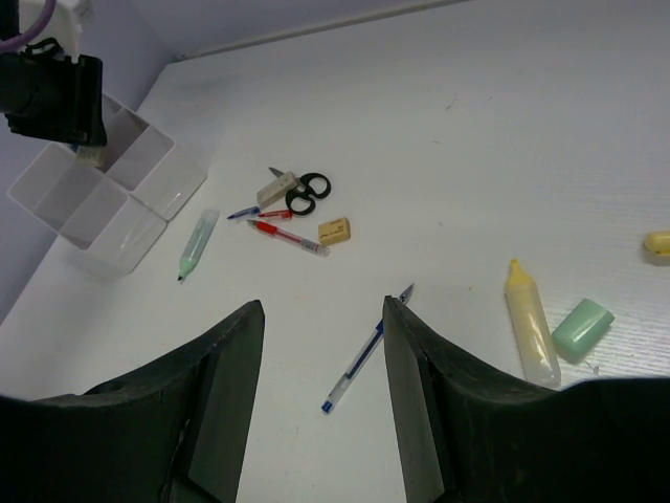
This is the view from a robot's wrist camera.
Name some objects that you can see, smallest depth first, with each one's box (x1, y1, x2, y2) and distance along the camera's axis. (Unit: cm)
- green eraser: [553, 299, 615, 363], 29.4 cm
- yellow plastic object: [505, 259, 561, 388], 30.0 cm
- blue pen: [321, 284, 415, 414], 36.6 cm
- small tan block: [318, 218, 351, 246], 43.8 cm
- red pen: [247, 220, 330, 257], 45.9 cm
- red pen: [259, 210, 293, 220], 49.5 cm
- black scissors: [269, 168, 331, 216], 49.9 cm
- white eraser: [256, 172, 298, 209], 50.8 cm
- white compartment organizer: [8, 144, 166, 275], 53.3 cm
- green marker: [178, 209, 220, 282], 54.3 cm
- white compartment organizer: [100, 95, 206, 221], 56.9 cm

